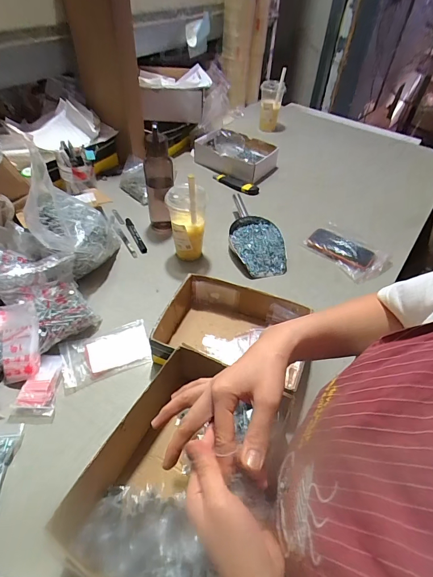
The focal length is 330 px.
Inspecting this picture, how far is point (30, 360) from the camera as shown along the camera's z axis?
543mm

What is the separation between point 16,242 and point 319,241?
2.245ft

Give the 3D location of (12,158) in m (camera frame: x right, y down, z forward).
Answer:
(-0.510, -0.326, 0.826)

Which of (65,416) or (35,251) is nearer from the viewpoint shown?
(65,416)

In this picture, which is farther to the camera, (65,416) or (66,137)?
(66,137)

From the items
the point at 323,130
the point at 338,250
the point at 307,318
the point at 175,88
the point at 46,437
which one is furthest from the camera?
the point at 323,130

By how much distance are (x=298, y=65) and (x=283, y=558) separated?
7.579ft

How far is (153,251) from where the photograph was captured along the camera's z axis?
0.798 m

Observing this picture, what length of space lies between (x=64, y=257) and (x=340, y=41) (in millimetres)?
2341

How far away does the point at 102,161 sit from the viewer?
1.006 metres

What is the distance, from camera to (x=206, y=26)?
1185 millimetres

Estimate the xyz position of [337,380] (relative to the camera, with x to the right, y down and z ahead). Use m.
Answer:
(0.126, 0.096, 0.345)

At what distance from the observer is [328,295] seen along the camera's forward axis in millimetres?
741

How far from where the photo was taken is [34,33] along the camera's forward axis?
2.608 ft

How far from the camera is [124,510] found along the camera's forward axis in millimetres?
415

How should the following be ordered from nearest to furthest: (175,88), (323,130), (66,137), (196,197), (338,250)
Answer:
1. (196,197)
2. (338,250)
3. (66,137)
4. (175,88)
5. (323,130)

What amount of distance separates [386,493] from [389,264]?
68.1cm

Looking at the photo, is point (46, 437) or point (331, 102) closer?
point (46, 437)

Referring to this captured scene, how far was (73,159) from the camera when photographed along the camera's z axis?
0.835m

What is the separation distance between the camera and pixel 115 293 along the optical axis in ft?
2.295

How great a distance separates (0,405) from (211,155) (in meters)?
0.872

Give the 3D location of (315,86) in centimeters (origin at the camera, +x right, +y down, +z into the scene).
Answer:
(66.7, -135.8, 222.4)

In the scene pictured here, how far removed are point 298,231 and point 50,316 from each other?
809mm
